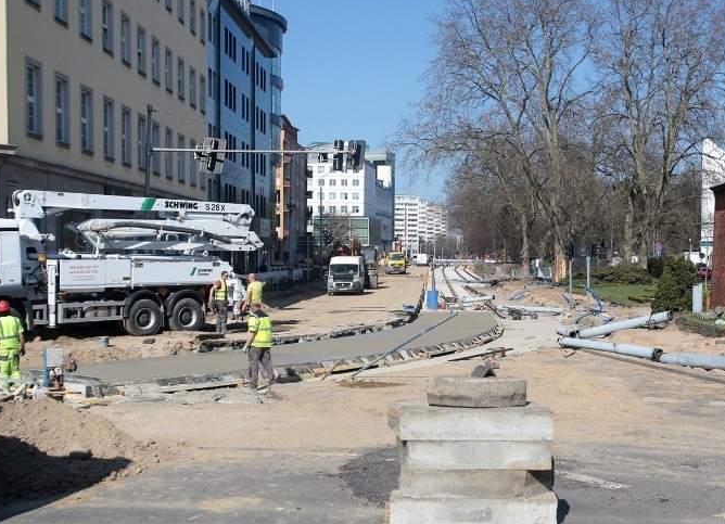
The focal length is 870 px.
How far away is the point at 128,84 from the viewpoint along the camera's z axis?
36563 millimetres

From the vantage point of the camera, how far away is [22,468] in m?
8.77

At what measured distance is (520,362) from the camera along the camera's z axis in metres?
20.4

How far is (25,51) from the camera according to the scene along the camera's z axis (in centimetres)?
2626

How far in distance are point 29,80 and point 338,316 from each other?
49.1ft

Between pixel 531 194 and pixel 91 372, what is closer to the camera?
pixel 91 372

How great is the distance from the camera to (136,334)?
2417 centimetres

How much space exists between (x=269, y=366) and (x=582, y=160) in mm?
43897

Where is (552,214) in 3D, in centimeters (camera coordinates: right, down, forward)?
(1169, -293, 5335)

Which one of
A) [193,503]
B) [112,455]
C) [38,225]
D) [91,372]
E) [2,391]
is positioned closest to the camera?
[193,503]

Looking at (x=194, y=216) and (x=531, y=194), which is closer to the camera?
(x=194, y=216)

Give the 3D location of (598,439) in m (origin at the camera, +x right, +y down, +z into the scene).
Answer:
(3.06, 2.31, 11.23)

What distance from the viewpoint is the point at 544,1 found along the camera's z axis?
49624mm

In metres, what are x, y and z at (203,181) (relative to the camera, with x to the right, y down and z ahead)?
(-9.14, -4.62, 50.41)

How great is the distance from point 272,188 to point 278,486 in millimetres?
71272

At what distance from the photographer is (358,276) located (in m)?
54.1

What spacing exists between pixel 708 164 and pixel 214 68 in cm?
3404

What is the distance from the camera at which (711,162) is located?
193ft

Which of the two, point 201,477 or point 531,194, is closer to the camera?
point 201,477

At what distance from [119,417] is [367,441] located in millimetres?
4173

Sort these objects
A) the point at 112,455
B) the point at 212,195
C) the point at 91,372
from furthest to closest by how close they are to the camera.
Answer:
the point at 212,195
the point at 91,372
the point at 112,455

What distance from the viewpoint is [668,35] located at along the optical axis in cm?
5181

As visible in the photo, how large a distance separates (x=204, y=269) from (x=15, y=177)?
6.24 meters
